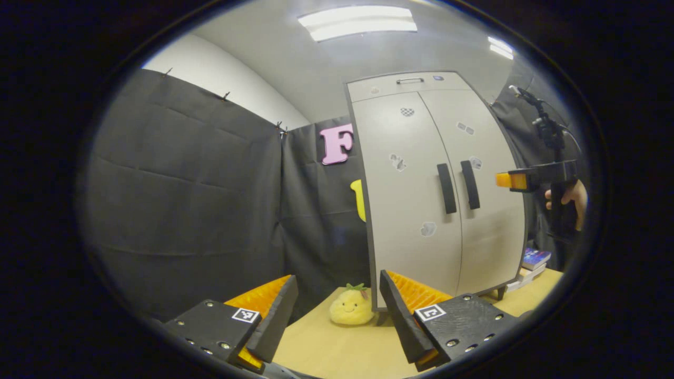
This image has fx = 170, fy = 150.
Q: How far is pixel 329,146 located from pixel 288,163 (cm)?
A: 33.7
Q: What's the camera's distance to pixel 298,141 (cm)?
A: 127.2
Q: Which is nearer to the camera, would you say: pixel 354,313 or pixel 328,294?
A: pixel 354,313
Q: Give me the range from the camera to pixel 428,285. Give it in cm.
A: 37.9
Q: How far does pixel 295,232 lie from the point of view of this shot (cm)?
A: 111.7
Q: Tell me how far into the scene pixel 329,146 sits, measured from the camera. Give it in cm.
A: 120.4
